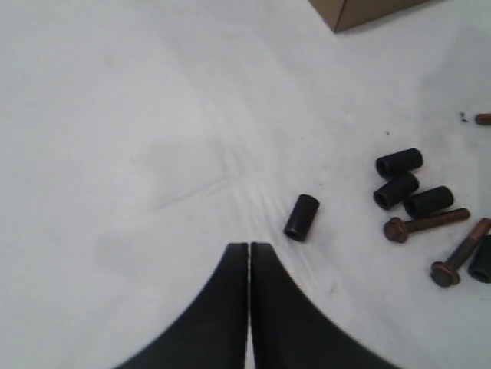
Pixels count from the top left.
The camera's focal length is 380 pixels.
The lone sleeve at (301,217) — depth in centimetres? 28.4 centimeters
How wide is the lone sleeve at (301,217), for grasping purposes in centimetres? 1.7 centimeters
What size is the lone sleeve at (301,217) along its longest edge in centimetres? 3.6 centimeters
